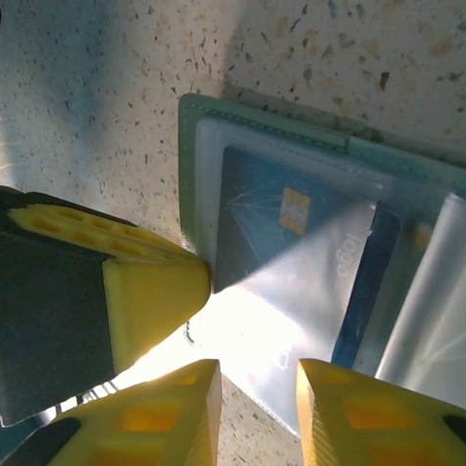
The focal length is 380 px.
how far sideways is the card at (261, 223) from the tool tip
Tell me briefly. Estimate: 0.1 cm to the right.
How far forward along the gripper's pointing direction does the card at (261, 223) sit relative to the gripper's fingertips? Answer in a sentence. It's 2.9 cm.
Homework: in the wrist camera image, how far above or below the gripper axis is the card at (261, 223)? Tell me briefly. Target offset 2.9 cm up.
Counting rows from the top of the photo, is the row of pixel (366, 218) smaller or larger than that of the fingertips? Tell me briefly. The row number is smaller for pixel (366, 218).
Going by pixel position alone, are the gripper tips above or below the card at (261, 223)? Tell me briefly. The gripper tips appear below the card at (261, 223) in the picture.
